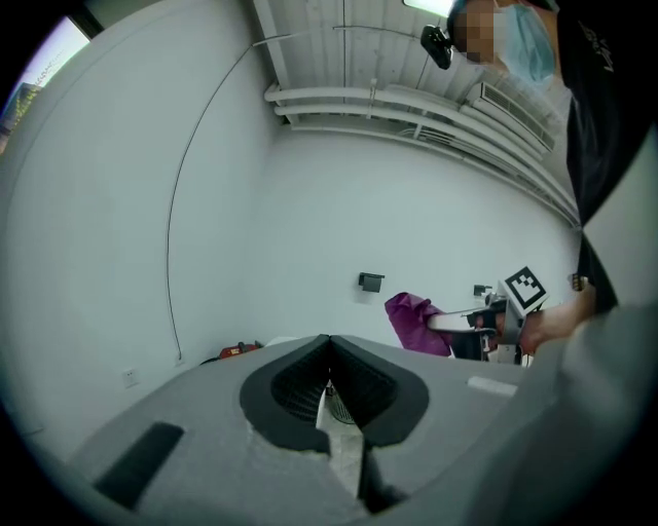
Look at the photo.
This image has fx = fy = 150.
Is it the spot at <284, 118> or the spot at <240, 177> that's farther from the camera?
Answer: The spot at <284, 118>.
How far is the spot at <365, 358> from where the picture was taken?
Answer: 7.7 centimeters.
Length of the straight line joining the spot at <442, 136> and the spot at <221, 270>?
Answer: 248.9 centimeters.
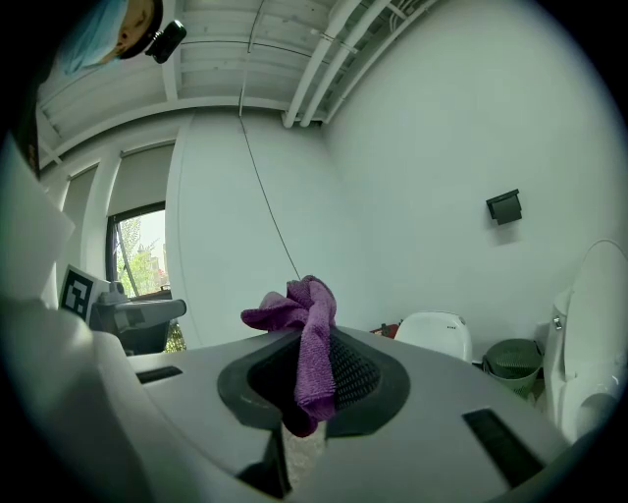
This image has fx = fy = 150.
Is it the spot at <283, 167> or the spot at <344, 203> that's farther from the camera?
Answer: The spot at <344, 203>.
How far is the spot at <432, 296> from where the picture was taken?
Answer: 88.1 centimeters.
Length of the straight line joining the spot at <344, 203> and the spot at <388, 313>?
Answer: 114.2 centimeters.
